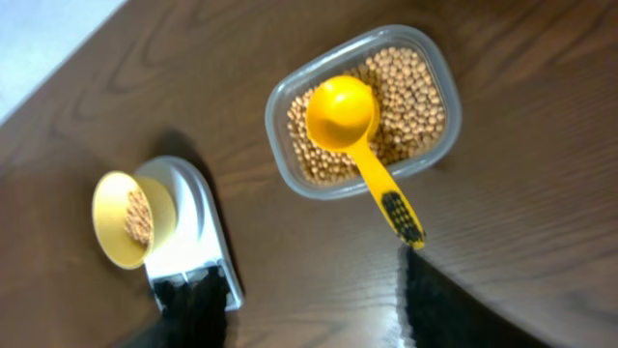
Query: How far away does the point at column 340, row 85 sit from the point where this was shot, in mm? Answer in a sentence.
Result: Seen from the camera, the point at column 340, row 85 lies at a depth of 273 millimetres.
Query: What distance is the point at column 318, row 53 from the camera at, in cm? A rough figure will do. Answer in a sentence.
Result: The distance between the lens and the point at column 318, row 53 is 35 centimetres.
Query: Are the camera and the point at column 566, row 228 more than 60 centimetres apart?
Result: No
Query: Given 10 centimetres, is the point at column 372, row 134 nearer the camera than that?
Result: No
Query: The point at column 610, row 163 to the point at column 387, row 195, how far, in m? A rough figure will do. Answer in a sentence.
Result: The vector from the point at column 610, row 163 to the point at column 387, row 195 has a length of 0.18 metres.
